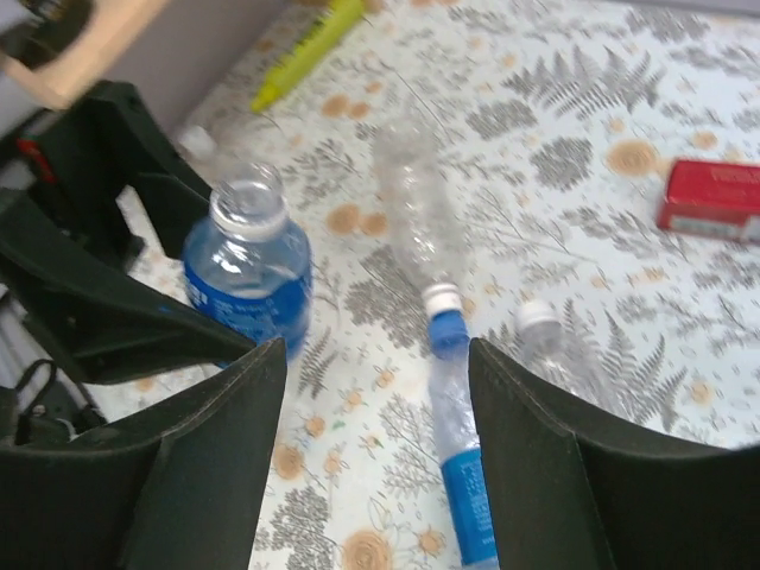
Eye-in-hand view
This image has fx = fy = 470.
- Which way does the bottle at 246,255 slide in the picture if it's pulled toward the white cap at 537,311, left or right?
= right
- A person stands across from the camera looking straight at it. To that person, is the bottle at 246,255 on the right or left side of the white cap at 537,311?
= right
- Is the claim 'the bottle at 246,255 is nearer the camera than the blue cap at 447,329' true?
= yes
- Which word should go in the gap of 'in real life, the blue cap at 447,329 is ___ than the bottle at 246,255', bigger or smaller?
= smaller
